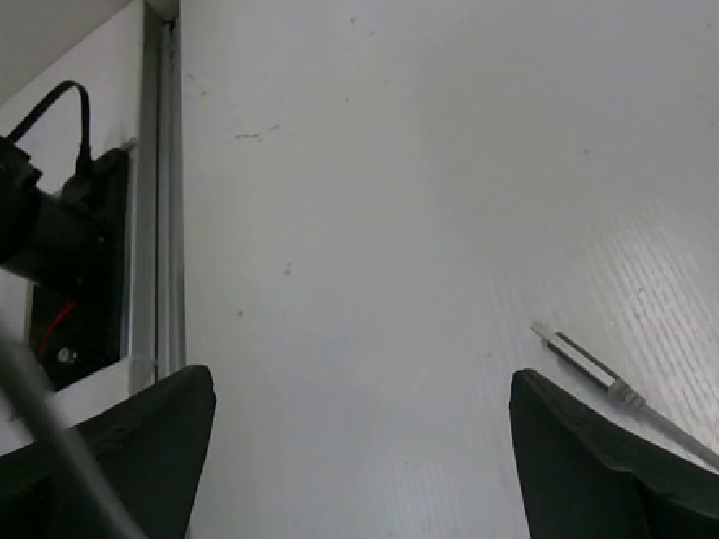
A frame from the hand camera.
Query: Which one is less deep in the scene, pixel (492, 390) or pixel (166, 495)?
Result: Pixel (166, 495)
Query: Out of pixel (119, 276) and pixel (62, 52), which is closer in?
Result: Pixel (119, 276)
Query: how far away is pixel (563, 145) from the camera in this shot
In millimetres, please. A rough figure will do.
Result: 317 mm
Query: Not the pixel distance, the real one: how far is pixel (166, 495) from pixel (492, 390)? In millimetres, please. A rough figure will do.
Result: 190 mm
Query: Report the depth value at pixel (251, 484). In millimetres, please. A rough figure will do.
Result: 332 mm
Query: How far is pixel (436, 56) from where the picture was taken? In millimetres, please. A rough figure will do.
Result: 394 mm
